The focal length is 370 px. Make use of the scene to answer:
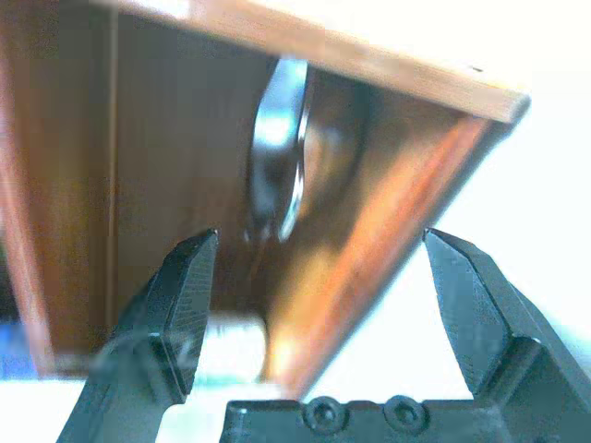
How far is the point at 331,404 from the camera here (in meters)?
0.06

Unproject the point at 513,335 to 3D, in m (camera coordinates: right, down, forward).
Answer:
(0.043, 0.022, 0.069)

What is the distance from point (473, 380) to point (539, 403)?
0.047ft

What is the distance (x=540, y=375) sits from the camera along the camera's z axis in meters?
0.07

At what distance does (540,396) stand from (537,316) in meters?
0.01

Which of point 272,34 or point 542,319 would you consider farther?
point 272,34

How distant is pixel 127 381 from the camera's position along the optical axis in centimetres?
6.6

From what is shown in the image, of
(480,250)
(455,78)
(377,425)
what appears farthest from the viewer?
(455,78)

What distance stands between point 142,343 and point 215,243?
4.2 cm

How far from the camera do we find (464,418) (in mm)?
63

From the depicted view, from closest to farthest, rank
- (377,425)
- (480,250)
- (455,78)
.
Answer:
(377,425) < (480,250) < (455,78)

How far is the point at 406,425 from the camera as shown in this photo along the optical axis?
2.44 inches

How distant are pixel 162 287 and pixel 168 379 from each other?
1.9cm

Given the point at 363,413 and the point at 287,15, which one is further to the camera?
the point at 287,15

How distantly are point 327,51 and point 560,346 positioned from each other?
0.11m

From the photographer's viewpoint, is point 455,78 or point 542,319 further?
point 455,78

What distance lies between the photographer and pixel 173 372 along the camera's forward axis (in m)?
0.07

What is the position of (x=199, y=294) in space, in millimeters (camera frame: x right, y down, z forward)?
(-23, 19, 92)

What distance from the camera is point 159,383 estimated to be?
0.248 feet

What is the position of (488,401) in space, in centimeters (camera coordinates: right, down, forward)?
(3.5, 3.2, 6.4)

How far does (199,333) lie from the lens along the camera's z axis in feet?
0.30

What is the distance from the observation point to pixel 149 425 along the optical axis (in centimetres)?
7.4
